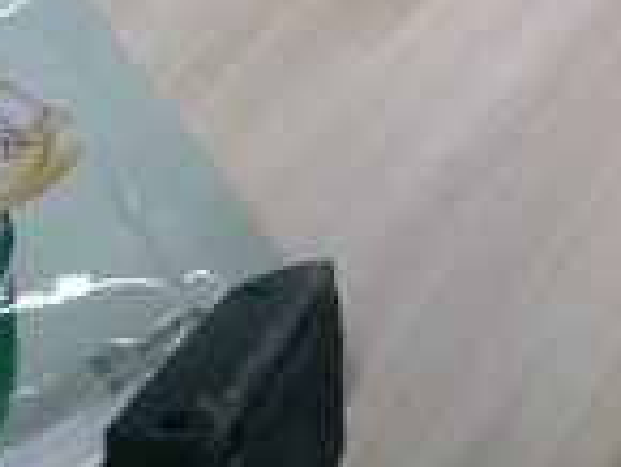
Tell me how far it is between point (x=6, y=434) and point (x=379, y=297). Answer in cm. 5.3
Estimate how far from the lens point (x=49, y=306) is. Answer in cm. 14.2
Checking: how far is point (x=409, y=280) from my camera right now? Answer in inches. 5.6
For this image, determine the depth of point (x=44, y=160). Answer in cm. 15.6
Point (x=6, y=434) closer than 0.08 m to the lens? no
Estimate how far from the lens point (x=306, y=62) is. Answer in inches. 6.5
